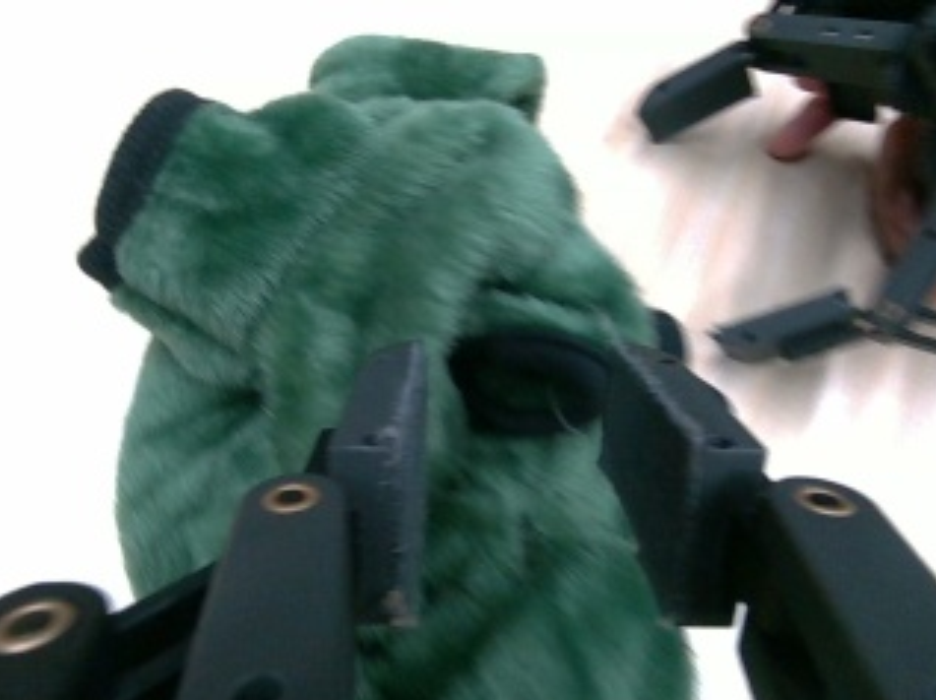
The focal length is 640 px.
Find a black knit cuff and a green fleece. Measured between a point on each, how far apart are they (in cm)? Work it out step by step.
Black knit cuff: at (146, 146), depth ≈ 14.5 cm
Green fleece: at (332, 225), depth ≈ 14.1 cm
Offset in the image plane ≈ 4.8 cm
Depth offset = 14.5 − 14.1 = 0.4 cm
Distance = √(offset in the image plane² + depth offset²) = √(4.8² + 0.4²) = 4.8 cm
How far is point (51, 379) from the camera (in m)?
0.177
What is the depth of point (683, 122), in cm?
24.1
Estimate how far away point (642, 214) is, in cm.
23.7
